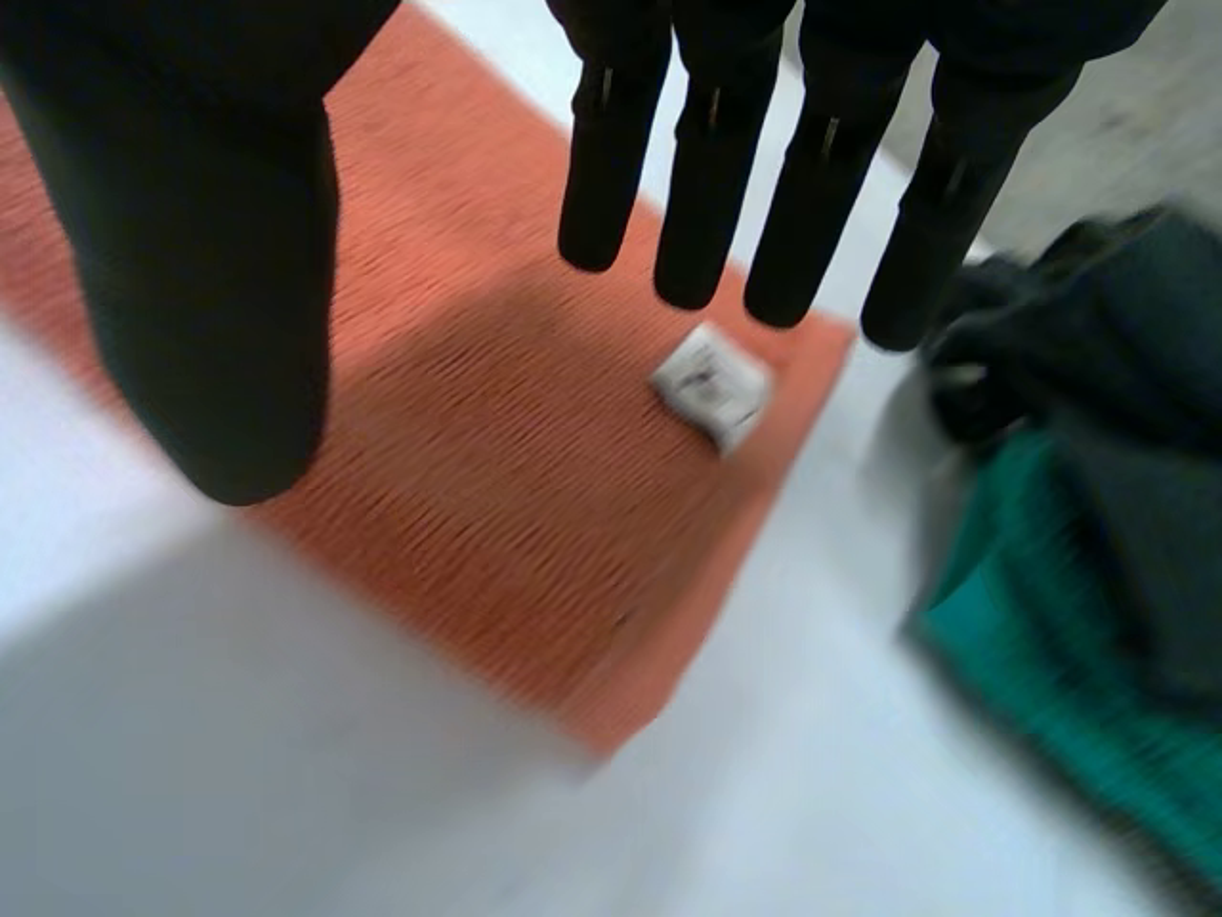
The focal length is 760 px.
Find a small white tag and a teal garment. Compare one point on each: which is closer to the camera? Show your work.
Small white tag: pixel (709, 388), depth ≈ 24.4 cm
Teal garment: pixel (1072, 667), depth ≈ 18.2 cm
Compare the depths: 18.2 < 24.4
Answer: teal garment
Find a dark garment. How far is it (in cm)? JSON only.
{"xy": [1108, 384], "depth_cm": 18.4}
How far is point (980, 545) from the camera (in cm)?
21.9
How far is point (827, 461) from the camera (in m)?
0.259
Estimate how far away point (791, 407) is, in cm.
26.4
